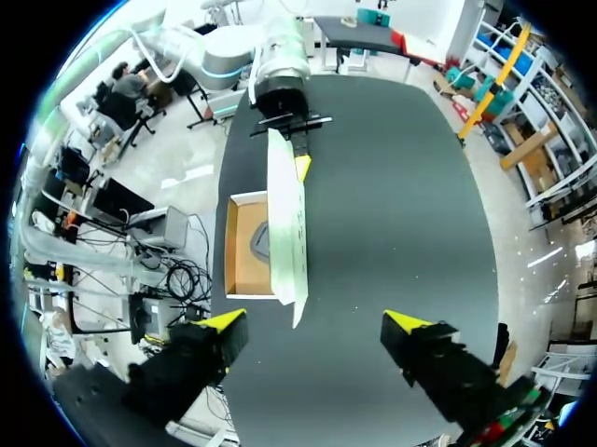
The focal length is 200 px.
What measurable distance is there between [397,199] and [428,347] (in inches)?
15.29

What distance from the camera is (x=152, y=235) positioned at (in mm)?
865

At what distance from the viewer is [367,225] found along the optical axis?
0.383 m

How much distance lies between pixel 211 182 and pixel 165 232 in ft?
1.893

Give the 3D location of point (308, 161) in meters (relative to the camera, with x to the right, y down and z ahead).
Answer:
(-0.006, -0.119, 0.283)

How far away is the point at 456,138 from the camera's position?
451 mm

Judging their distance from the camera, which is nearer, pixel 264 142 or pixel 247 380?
pixel 247 380

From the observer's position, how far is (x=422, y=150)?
1.420 ft

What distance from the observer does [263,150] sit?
43.7 centimetres

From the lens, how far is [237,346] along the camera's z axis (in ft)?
0.274

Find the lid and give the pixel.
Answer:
[284,223]

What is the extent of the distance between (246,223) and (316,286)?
189 mm

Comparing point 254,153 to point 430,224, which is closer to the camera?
point 430,224

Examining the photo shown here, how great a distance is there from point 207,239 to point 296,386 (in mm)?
1016

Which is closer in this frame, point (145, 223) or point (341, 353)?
point (341, 353)

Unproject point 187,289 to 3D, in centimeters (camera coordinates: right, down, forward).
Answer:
(-75.3, 30.3, 97.6)

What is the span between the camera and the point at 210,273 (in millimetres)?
1016

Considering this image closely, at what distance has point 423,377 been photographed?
0.172 feet
